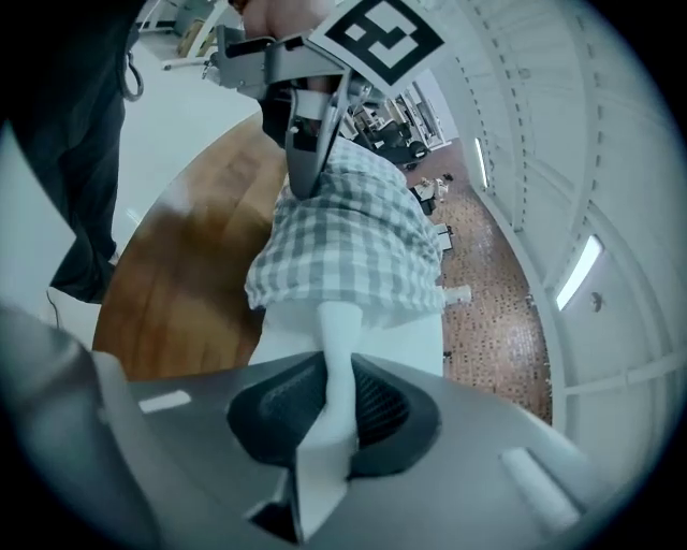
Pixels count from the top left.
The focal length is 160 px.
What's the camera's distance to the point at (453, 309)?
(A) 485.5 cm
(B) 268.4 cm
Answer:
B
